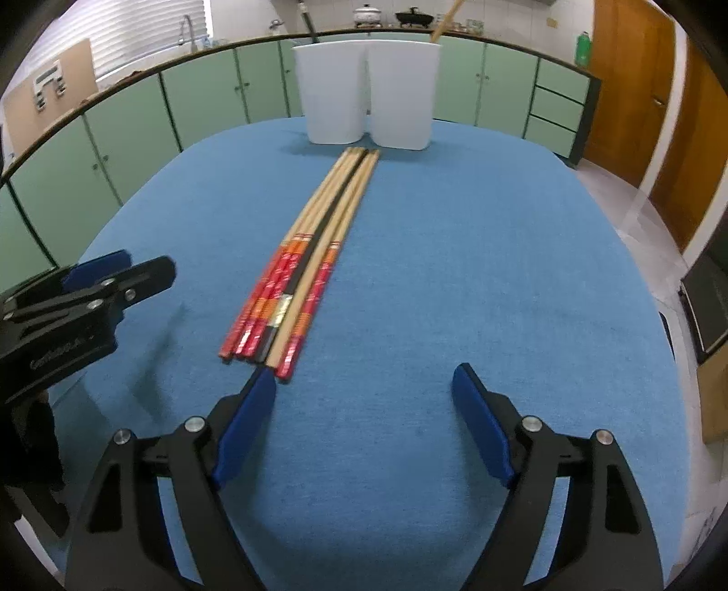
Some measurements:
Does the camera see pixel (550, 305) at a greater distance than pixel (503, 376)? Yep
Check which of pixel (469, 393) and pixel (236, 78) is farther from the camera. Pixel (236, 78)
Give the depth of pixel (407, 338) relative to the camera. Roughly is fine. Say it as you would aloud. Fourteen centimetres
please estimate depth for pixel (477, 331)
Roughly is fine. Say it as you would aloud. Fourteen centimetres
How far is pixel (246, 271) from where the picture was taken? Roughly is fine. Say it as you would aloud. Seventeen centimetres
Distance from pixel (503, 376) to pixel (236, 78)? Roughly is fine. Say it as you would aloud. One hundred eighty-two centimetres
